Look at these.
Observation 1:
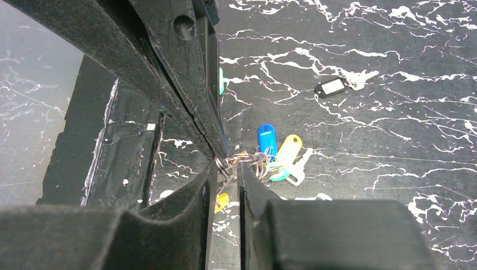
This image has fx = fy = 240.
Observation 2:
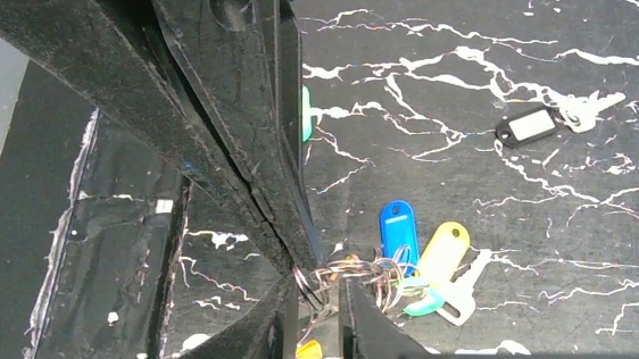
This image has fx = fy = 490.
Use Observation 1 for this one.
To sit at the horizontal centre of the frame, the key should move left.
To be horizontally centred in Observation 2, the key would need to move left.
